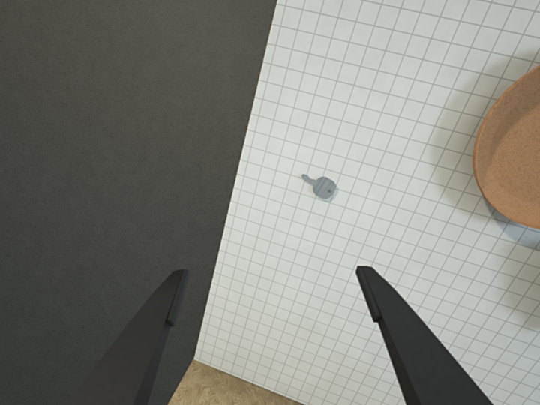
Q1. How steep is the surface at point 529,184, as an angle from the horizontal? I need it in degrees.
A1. 0

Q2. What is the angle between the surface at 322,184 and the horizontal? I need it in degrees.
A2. 0

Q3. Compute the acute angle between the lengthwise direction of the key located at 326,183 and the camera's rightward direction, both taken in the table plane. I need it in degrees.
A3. 28

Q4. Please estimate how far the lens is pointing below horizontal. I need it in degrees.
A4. 72

